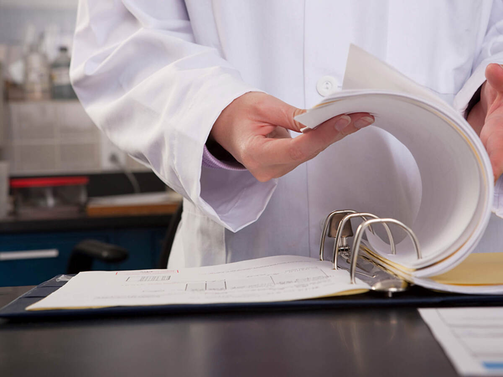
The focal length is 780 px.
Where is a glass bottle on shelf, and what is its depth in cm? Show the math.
Pixel: (36, 73)
Endpoints: (34, 42), (37, 99)
Size in the image = sqrt((37 - 34)^2 + (99 - 42)^2) = 57 px
Real size: about 15.9 cm
Depth = focal length * real size / size in the image = 780 * 15.9 / 57 = 217.6 cm
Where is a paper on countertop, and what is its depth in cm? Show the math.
Pixel: (204, 285)
Endpoints: (26, 308), (363, 283)
Size in the image = sqrt((363 - 26)^2 + (308 - 283)^2) = 338 px
Real size: about 23.4 cm
Depth = focal length * real size / size in the image = 780 * 23.4 / 338 = 54.0 cm
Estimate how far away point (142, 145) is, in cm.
70.2
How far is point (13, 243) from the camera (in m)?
1.577
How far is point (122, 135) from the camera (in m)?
0.740
